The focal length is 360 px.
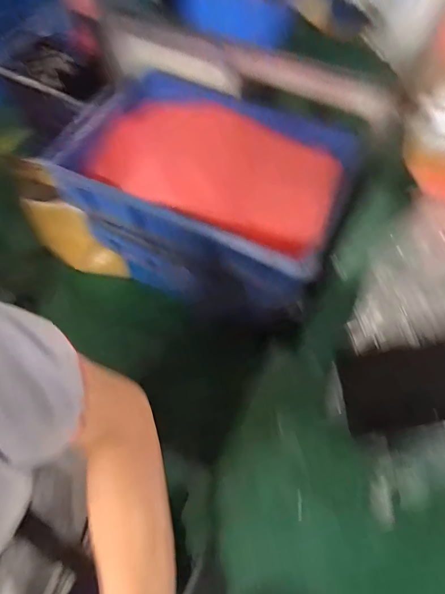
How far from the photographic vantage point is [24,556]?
14.56 inches

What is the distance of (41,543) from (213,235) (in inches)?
21.22

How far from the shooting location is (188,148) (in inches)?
35.51

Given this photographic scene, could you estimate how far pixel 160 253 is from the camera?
92.6 cm

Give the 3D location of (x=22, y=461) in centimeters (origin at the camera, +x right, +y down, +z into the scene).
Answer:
(-14.3, 11.8, 25.5)

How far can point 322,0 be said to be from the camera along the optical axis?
29.09 inches

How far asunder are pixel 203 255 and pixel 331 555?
22.59 inches

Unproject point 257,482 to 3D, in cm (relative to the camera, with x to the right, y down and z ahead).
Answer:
(4.1, 21.8, 41.8)

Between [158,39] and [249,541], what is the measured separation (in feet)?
3.391

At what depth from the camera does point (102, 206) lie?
2.478ft

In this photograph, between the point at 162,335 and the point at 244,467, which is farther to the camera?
the point at 162,335

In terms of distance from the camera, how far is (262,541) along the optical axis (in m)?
0.385

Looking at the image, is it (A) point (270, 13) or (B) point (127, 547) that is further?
(A) point (270, 13)

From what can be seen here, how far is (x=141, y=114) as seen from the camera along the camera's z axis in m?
0.855

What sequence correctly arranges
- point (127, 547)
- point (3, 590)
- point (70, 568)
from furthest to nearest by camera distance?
point (70, 568)
point (3, 590)
point (127, 547)

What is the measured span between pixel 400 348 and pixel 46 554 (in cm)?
46.0

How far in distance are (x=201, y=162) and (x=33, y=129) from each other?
64.2 centimetres

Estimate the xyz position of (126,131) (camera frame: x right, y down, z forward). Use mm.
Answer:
(-229, -393, 846)

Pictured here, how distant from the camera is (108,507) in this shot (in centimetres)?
29.5

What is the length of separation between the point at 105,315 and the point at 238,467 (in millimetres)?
788

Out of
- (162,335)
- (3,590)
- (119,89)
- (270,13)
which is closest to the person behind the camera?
(3,590)

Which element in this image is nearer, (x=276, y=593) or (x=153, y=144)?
(x=276, y=593)

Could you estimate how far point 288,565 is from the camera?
0.367 meters
